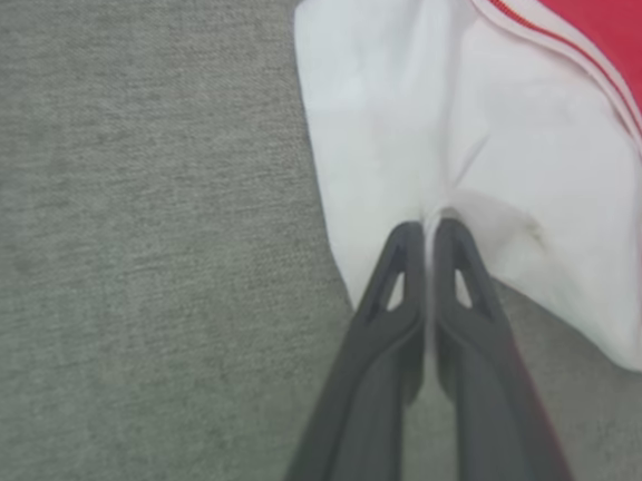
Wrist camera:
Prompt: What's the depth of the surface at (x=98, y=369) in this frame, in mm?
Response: That's 138 millimeters.

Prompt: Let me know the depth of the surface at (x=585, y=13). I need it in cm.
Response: About 15.6 centimeters.

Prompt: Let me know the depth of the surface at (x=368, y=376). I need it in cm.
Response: Around 7.1 centimeters.

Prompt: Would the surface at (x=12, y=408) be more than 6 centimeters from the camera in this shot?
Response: Yes

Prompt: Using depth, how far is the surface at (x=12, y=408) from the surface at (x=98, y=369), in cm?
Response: It's about 1.8 centimeters.

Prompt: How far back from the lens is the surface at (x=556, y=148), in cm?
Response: About 13.6 centimeters from the camera.

